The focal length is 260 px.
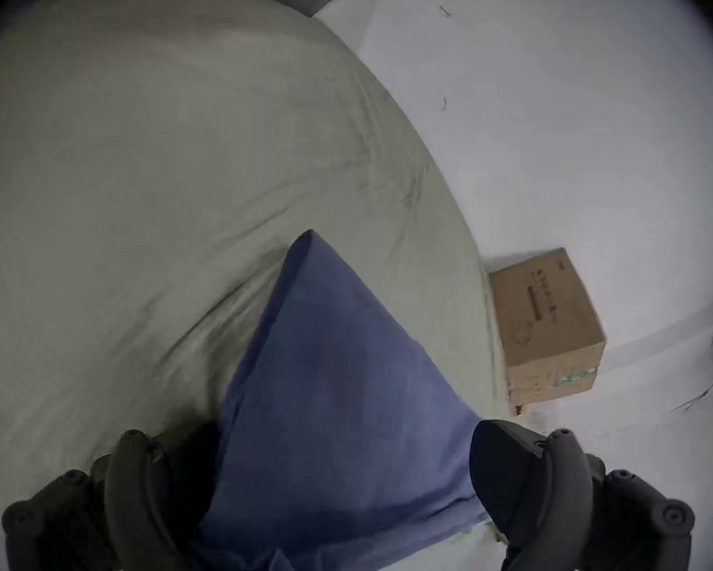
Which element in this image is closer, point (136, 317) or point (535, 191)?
point (136, 317)

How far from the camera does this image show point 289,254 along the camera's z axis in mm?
143

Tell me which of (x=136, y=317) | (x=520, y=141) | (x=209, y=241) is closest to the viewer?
(x=136, y=317)

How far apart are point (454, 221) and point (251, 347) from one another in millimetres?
781

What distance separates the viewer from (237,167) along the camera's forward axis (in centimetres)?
13.2

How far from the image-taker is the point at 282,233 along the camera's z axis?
14.6cm

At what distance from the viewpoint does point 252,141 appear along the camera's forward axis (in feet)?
0.49

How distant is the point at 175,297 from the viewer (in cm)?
8.5

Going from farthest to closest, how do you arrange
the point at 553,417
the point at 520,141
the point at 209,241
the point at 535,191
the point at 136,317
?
the point at 553,417 > the point at 535,191 > the point at 520,141 > the point at 209,241 > the point at 136,317

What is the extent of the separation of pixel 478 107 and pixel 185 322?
44.84 inches

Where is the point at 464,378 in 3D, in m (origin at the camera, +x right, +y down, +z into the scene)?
(0.175, 0.145, 0.371)

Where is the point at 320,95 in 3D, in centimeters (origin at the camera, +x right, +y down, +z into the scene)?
(-4.4, -24.4, 27.3)

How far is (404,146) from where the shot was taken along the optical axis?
552 millimetres

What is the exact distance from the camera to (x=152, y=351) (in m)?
0.07

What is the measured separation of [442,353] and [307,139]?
0.28m

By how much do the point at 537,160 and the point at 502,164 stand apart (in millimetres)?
171

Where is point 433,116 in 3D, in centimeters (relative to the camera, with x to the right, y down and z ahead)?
(30.4, -66.9, 86.0)

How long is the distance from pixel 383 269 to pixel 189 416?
19.8 cm

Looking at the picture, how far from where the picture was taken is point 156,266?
81 mm

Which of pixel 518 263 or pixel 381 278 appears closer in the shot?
pixel 381 278

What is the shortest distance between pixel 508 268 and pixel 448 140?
77.9 centimetres

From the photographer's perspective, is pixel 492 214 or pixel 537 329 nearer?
pixel 537 329

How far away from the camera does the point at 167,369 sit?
7.2cm
